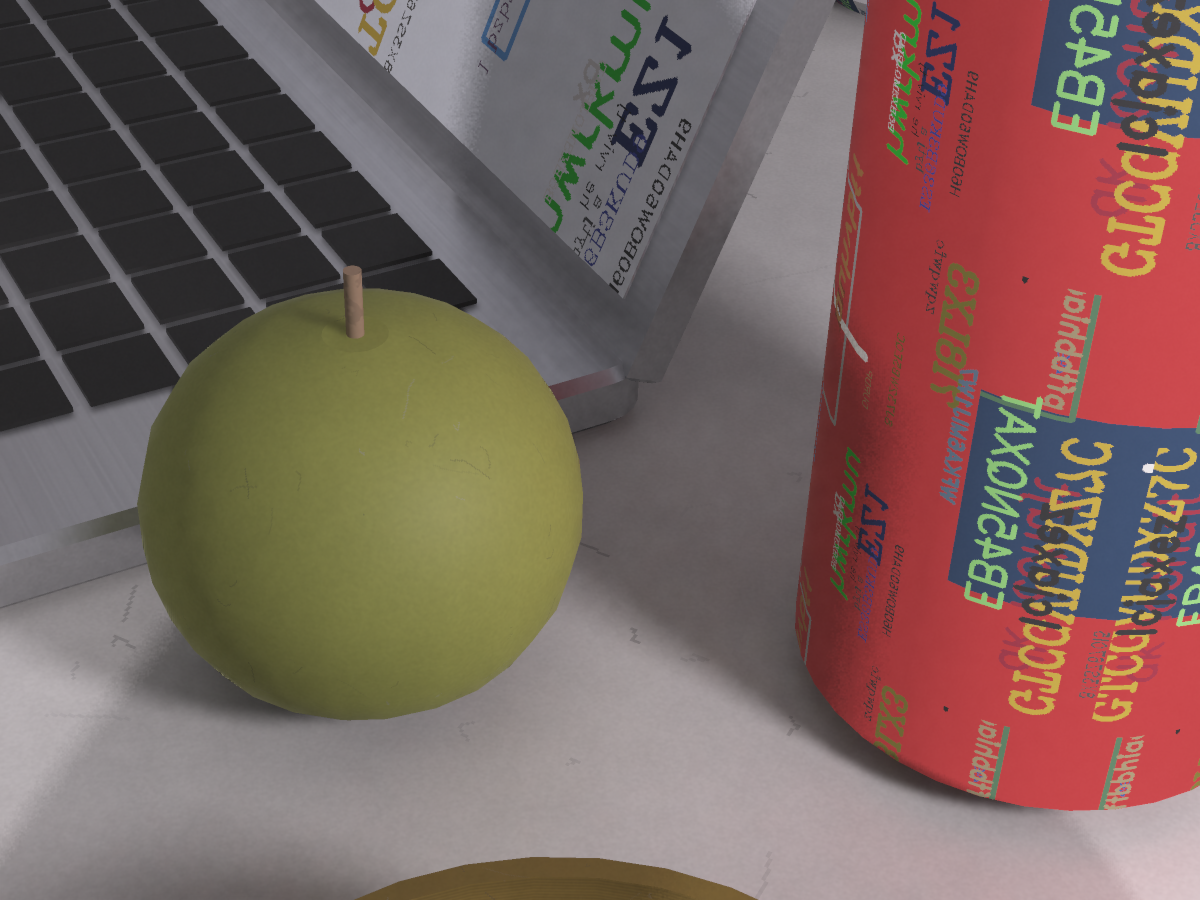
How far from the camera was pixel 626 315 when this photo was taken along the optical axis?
358 millimetres

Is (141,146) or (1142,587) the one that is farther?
(141,146)

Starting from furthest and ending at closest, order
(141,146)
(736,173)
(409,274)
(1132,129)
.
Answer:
(141,146) > (409,274) > (736,173) > (1132,129)

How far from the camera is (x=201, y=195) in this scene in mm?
398

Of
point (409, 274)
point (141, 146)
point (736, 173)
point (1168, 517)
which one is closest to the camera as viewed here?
point (1168, 517)

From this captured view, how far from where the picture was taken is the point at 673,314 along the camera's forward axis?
35.4 centimetres

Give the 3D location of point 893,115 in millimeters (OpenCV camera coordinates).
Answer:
(35, -40, 244)

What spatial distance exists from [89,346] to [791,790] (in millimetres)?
150

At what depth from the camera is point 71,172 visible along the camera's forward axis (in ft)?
1.325

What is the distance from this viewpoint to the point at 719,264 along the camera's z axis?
408 mm

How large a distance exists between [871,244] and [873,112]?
0.017 meters

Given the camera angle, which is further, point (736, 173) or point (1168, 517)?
point (736, 173)

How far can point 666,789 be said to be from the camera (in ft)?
0.955

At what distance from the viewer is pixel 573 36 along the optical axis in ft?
1.232

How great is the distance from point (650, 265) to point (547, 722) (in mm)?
91

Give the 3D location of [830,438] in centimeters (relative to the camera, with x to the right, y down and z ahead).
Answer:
(3.2, -0.2, 28.0)

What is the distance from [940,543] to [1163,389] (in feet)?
0.127

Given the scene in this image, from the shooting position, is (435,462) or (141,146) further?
(141,146)

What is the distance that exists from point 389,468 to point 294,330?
0.028 metres

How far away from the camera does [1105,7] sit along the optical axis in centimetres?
21.4

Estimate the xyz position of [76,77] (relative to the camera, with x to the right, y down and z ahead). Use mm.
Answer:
(-114, -81, 439)

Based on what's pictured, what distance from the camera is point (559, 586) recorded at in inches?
11.30
